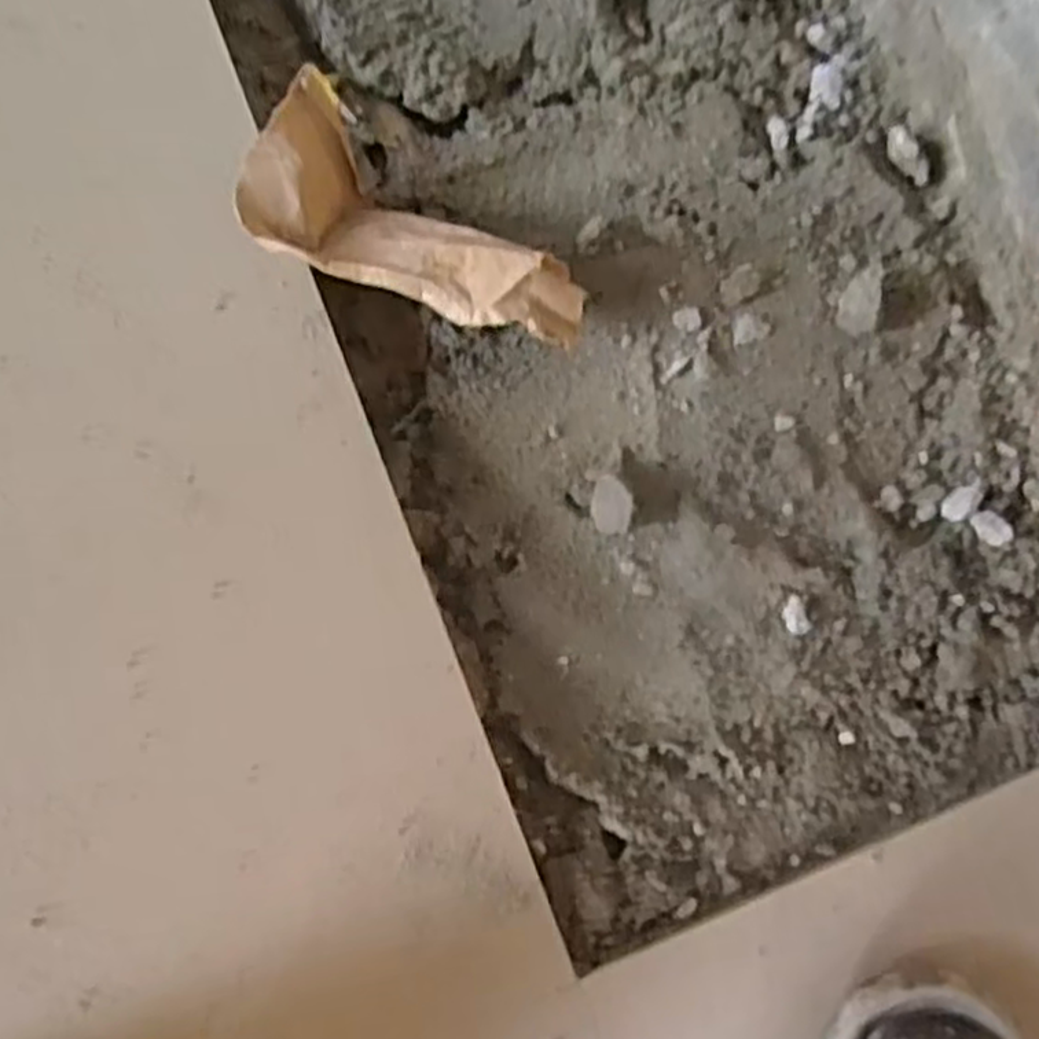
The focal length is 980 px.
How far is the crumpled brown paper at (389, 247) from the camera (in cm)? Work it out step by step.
Endpoints: (273, 109), (568, 343)
True size: about 18.3 cm
Apparent size = sqrt((568 - 273)^2 + (343 - 109)^2) = 377 px
Depth = focal length * true size / apparent size = 980 * 18.3 / 377 = 47.6 cm
